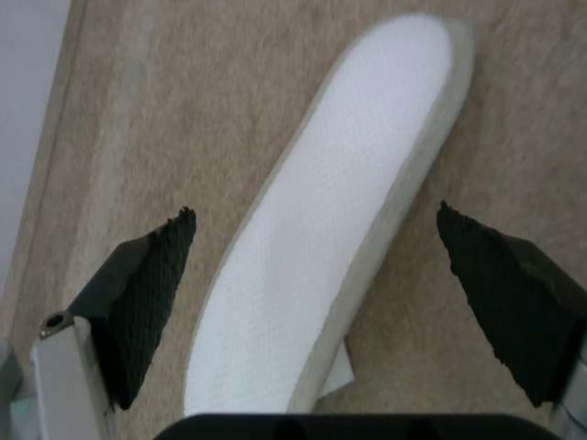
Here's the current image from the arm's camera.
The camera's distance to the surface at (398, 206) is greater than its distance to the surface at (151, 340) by 48 mm.
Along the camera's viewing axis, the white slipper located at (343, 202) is 147 mm out.
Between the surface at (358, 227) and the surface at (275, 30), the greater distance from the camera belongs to the surface at (275, 30).
